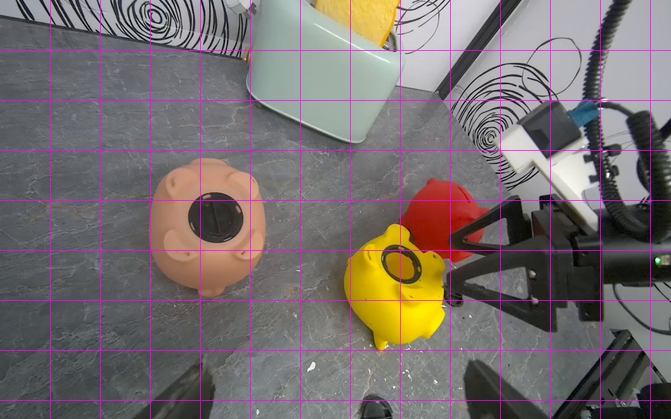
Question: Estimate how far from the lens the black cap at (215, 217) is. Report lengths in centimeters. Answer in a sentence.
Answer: The camera sees the black cap at (215, 217) at a depth of 23.8 centimetres.

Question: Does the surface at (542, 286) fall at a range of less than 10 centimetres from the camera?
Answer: no

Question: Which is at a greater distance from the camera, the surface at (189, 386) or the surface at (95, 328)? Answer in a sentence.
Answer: Between the surface at (189, 386) and the surface at (95, 328), the more distant from the lens is the surface at (95, 328).

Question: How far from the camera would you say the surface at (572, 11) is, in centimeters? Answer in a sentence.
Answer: The range from the camera to the surface at (572, 11) is 61.0 centimetres.

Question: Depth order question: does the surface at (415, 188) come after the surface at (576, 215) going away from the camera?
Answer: yes

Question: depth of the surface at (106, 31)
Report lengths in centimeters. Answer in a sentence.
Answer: The surface at (106, 31) appears at a camera distance of 45.6 centimetres.

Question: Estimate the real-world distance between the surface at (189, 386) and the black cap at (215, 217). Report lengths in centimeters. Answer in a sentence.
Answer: The Euclidean distance from the surface at (189, 386) to the black cap at (215, 217) measures 17.5 centimetres.

